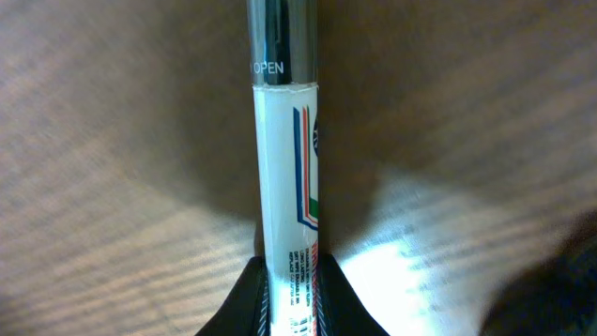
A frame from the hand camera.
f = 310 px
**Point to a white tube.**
x=285, y=187

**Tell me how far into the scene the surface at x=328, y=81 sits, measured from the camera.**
~7.7 centimetres

